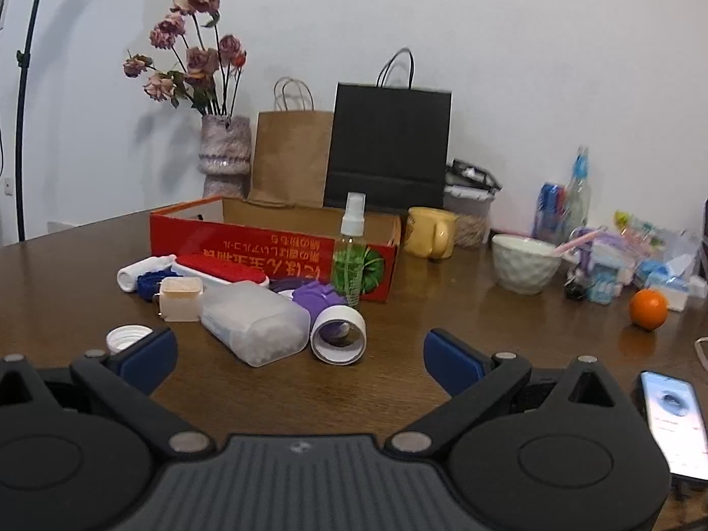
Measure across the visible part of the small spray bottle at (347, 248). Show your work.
Actual size: about 3.2 cm
Endpoints: (334, 247), (366, 251)
Size in pixels = sqrt((366 - 334)^2 + (251 - 247)^2) = 32 px
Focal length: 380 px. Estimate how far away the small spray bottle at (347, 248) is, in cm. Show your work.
Distance from the camera = focal length * actual size / size in pixels = 380 * 3.2 / 32 = 38.0 cm
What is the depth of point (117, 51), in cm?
106.8
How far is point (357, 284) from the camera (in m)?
0.384
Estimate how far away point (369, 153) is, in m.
0.787
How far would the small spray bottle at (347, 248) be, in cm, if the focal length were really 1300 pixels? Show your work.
Distance from the camera = focal length * actual size / size in pixels = 1300 * 3.2 / 32 = 130.0 cm
